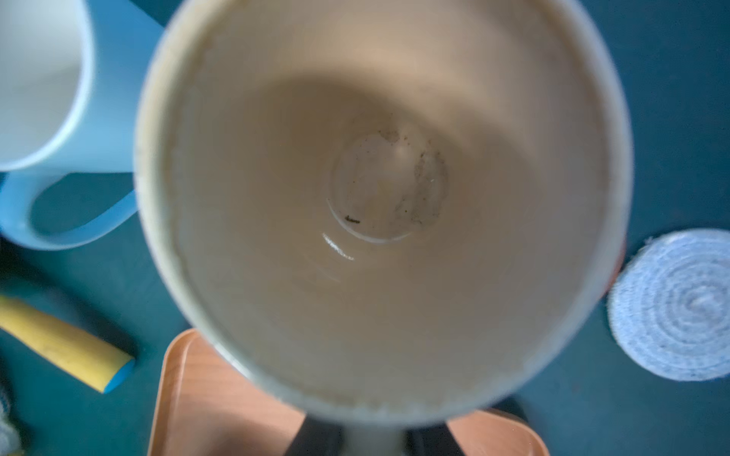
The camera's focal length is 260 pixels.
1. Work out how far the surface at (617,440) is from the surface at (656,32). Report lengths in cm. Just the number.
28.4
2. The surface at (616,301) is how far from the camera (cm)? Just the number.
18.7
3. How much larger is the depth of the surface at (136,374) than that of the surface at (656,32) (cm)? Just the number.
4.4
